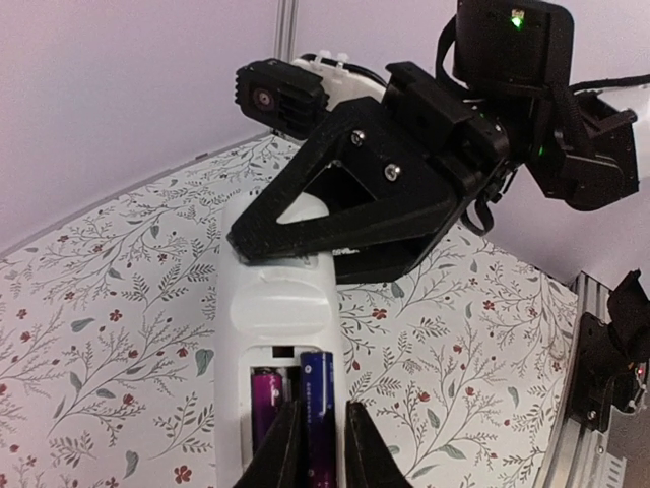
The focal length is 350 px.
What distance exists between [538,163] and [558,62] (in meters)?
0.068

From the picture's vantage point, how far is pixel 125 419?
262 millimetres

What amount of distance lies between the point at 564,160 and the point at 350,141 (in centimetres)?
13.0

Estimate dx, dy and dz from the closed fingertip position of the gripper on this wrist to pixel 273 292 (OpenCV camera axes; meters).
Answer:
(-0.016, -0.035, 0.020)

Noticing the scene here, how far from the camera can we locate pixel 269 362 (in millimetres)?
103

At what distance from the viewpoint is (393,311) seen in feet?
1.350

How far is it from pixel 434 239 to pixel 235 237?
8.6cm

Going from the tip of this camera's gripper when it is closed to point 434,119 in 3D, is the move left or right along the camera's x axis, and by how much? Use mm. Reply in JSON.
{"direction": "right", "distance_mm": 43}

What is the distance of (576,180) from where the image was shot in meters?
0.167

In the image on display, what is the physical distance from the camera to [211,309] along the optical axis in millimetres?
380

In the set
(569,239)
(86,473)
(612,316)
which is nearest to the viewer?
(86,473)

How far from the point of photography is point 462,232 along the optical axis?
558mm

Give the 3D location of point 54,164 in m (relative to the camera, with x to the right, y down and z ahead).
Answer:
(-0.427, -0.119, 0.431)

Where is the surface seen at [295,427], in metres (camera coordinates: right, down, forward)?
(-0.007, 0.047, 0.078)

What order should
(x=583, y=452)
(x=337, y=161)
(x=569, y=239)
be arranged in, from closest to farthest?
(x=337, y=161), (x=583, y=452), (x=569, y=239)

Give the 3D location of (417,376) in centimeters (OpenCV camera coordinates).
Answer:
(10.3, 14.8, 34.3)

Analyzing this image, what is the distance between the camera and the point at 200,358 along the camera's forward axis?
1.085 feet

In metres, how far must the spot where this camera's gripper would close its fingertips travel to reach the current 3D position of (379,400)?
0.258

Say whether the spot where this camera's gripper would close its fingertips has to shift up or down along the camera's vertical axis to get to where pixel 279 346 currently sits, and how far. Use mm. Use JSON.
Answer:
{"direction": "up", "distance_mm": 19}

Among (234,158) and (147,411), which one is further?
(234,158)

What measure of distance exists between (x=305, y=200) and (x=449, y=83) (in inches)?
4.67

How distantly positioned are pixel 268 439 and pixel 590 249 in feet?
2.120

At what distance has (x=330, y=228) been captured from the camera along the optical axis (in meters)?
0.120

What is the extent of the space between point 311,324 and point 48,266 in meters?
0.470

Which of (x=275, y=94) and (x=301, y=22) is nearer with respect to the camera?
(x=275, y=94)

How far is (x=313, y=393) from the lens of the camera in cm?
9.4
